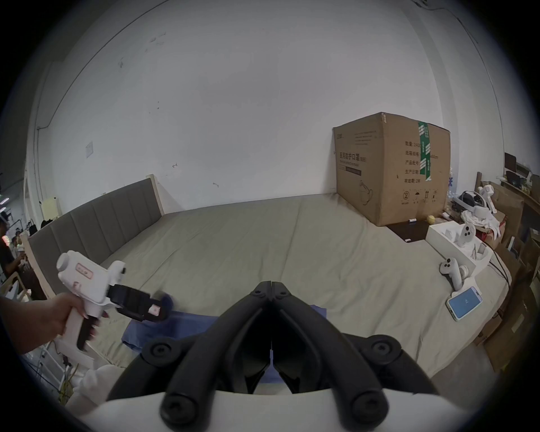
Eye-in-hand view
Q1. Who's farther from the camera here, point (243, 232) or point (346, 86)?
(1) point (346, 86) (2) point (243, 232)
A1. (1) point (346, 86)

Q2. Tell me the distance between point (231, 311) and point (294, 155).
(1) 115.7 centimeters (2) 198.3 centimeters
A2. (1) 115.7 centimeters

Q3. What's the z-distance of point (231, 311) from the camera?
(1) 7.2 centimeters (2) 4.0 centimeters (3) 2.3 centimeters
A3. (1) 7.2 centimeters

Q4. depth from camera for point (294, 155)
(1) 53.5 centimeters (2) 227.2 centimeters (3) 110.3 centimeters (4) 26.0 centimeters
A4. (3) 110.3 centimeters

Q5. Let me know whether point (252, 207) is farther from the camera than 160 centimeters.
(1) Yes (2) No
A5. (2) No

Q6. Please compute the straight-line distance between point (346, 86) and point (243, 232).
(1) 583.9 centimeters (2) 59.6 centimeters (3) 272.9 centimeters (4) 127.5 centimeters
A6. (4) 127.5 centimeters

